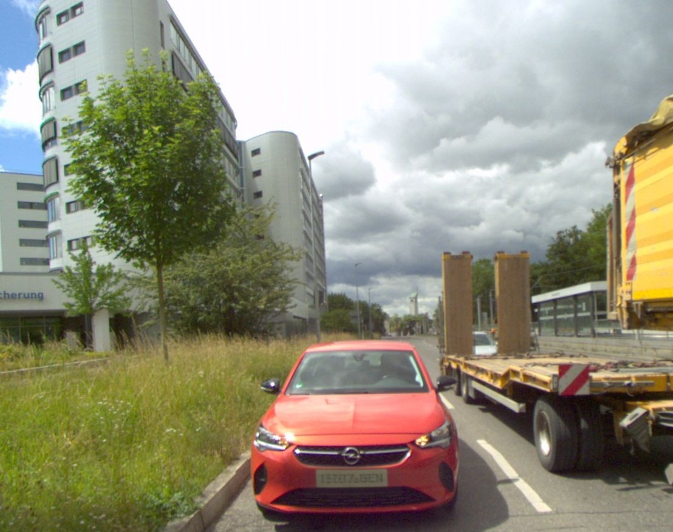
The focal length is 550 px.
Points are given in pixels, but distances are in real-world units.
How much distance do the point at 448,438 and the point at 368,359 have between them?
5.46ft

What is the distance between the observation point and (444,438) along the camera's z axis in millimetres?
4305

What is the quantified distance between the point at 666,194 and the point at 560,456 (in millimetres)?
3017

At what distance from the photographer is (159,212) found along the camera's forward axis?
10764mm

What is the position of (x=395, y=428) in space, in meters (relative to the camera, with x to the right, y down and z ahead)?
(0.49, 1.30, 4.26)

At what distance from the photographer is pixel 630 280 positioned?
327 cm

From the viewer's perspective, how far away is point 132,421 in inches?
265

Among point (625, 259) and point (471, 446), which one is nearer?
point (625, 259)

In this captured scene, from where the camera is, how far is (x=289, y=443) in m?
4.21

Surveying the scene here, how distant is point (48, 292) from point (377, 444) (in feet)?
128

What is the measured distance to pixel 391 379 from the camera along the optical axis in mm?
5984

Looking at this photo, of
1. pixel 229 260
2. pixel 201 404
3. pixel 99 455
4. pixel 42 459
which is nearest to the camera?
pixel 42 459

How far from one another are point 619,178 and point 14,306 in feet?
133

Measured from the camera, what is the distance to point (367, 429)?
4222 mm

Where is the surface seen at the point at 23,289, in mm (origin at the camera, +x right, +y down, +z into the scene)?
(-19765, 1786, 37481)

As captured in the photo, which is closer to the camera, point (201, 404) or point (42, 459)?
point (42, 459)

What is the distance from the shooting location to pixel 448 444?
14.2 feet

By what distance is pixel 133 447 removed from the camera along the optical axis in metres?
6.00

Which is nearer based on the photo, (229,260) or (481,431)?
(481,431)

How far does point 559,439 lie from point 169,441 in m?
4.31

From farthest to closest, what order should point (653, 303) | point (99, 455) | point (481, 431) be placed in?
point (481, 431)
point (99, 455)
point (653, 303)

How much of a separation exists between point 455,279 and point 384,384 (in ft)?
28.5

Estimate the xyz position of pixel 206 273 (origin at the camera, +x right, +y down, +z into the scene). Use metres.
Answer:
(-4.35, 0.35, 19.68)
